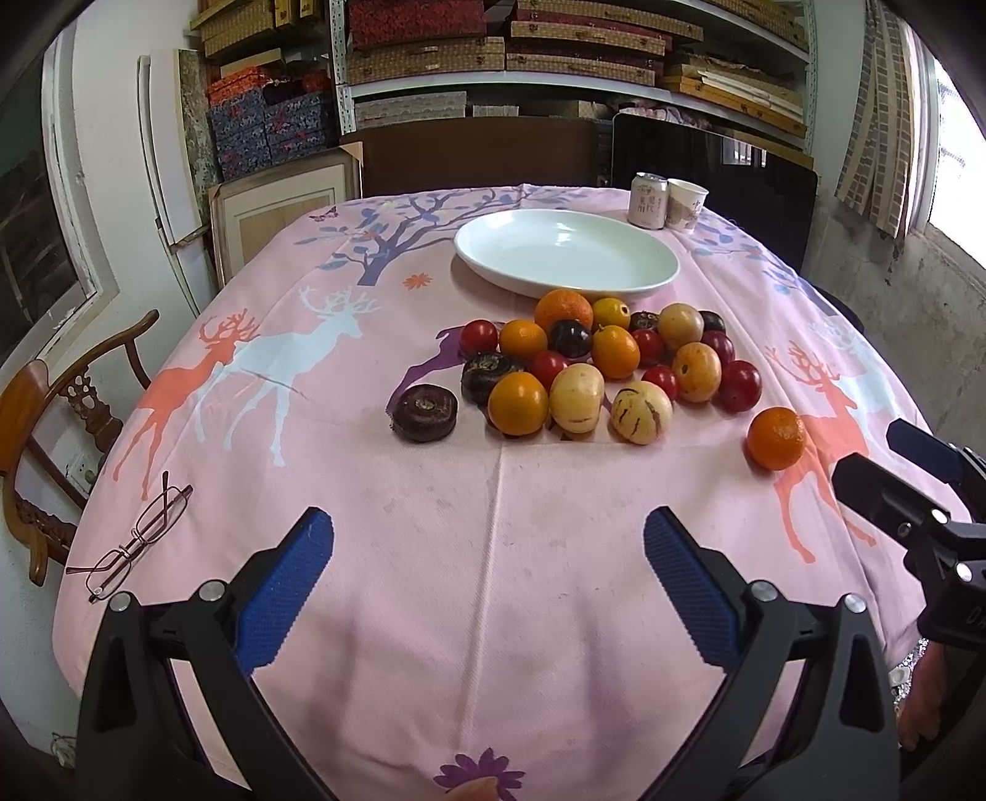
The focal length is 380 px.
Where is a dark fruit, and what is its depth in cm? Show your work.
Position in the image: (426, 410)
Endpoints: (392, 413), (456, 413)
Apparent span = 456 - 392 = 64 px
Physical span ≈ 4.0 cm
Distance = focal length * physical span / apparent span = 380 * 4.0 / 64 = 23.8 cm
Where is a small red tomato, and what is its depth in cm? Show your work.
Position in the image: (480, 337)
Endpoints: (459, 342), (497, 332)
Apparent span = sqrt((497 - 459)^2 + (342 - 332)^2) = 39 px
Physical span ≈ 3.0 cm
Distance = focal length * physical span / apparent span = 380 * 3.0 / 39 = 29.2 cm
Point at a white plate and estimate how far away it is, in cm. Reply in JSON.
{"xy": [529, 251], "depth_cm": 42.8}
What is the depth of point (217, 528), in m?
0.181
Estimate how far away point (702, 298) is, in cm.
36.8
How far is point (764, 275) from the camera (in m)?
0.399
